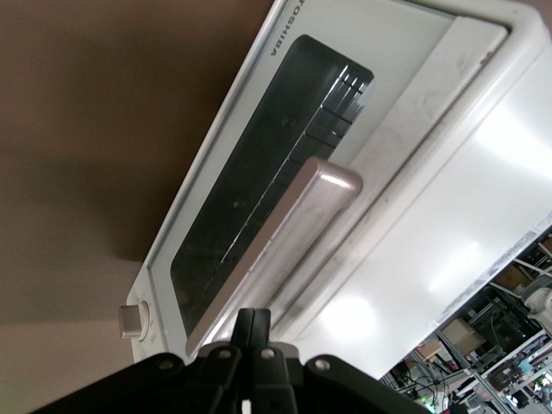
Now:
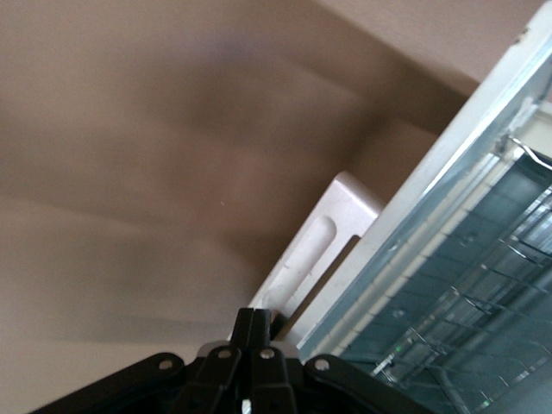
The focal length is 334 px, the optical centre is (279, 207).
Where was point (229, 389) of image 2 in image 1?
on the gripper
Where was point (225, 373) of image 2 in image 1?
on the gripper
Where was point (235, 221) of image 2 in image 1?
[21, 96]
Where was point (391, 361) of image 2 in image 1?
[230, 247]
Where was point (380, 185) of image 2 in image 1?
[189, 63]
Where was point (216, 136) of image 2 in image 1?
out of view
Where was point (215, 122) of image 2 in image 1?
out of view
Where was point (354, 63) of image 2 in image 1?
out of view
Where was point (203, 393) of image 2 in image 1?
on the gripper
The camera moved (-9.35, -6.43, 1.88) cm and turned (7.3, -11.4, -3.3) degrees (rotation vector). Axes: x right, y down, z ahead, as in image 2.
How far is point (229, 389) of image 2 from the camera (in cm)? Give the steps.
Match in image 1: it moves with the camera, so can't triangulate
Depth ≈ 9.8 cm
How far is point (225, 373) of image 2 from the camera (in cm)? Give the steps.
Match in image 1: it moves with the camera, so can't triangulate
Depth ≈ 9.7 cm
